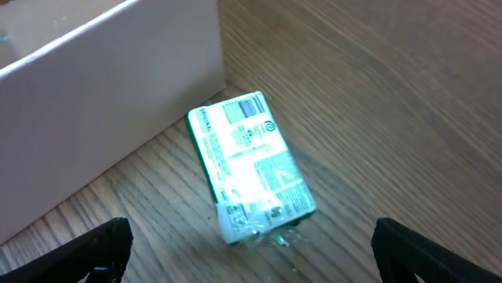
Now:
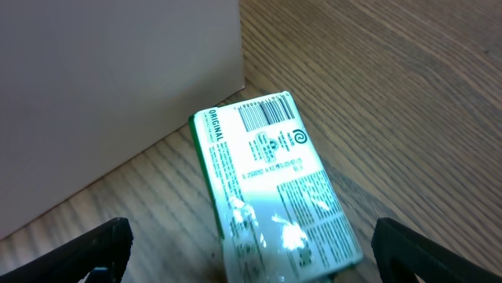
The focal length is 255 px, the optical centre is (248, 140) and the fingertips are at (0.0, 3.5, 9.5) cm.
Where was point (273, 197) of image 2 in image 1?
[251, 171]
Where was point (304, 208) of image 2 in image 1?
[274, 178]
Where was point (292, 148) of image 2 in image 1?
[264, 135]
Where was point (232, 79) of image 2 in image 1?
[216, 82]
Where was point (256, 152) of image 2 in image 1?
[238, 139]
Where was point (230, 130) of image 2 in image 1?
[217, 124]
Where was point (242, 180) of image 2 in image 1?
[228, 160]
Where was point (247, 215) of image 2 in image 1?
[233, 185]
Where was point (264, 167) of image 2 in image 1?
[244, 150]
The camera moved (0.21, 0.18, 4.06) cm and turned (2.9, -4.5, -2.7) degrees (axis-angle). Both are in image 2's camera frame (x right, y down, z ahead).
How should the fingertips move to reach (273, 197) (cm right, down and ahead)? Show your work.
In image 1: (251, 171)
Lens distortion: small
With the camera's turn undone = (251, 171) rotated by (-2.9, 4.5, 2.7) degrees = (269, 185)
Parallax in y = 185 - 197 = -12 px
Pixels from centre = 185 - 140 = 45 px
Depth = (focal length * move down - pixels from centre * move ahead) / parallax = (255 * 0.18 - 45 * 4.06) / (-12) = (45.9 - 182.7) / (-12) = -136.8 / (-12) = 11.4 cm
Right of the camera = (x - centre x) * depth / focal length = (273 - 248) * 11.4 / 255 = 1.1 cm
Down from the camera = (y - centre y) * depth / focal length = (197 - 140) * 11.4 / 255 = 2.5 cm
From the fingertips = (right, down, depth) - fingertips = (1.1, 2.5, 11.4) - (0.0, 3.5, 9.5) = (1.1, -1.0, 1.9) cm
If I closed now, would that point be between the fingertips? no
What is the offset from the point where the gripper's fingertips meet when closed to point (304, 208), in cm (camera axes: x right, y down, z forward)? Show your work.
In image 1: (274, 178)
Lens distortion: small
With the camera's turn undone = (274, 178) rotated by (-2.9, 4.5, 2.7) degrees = (293, 193)
Parallax in y = 193 - 208 = -15 px
Pixels from centre = 193 - 140 = 53 px
Depth = (focal length * move down - pixels from centre * move ahead) / parallax = (255 * 0.18 - 53 * 4.06) / (-15) = (45.9 - 215.18) / (-15) = -169.28 / (-15) = 11.3 cm
Right of the camera = (x - centre x) * depth / focal length = (304 - 248) * 11.3 / 255 = 2.5 cm
Down from the camera = (y - centre y) * depth / focal length = (208 - 140) * 11.3 / 255 = 3.0 cm
From the fingertips = (right, down, depth) - fingertips = (2.5, 3.0, 11.3) - (0.0, 3.5, 9.5) = (2.5, -0.5, 1.8) cm
If I closed now, would that point be between the fingertips? no
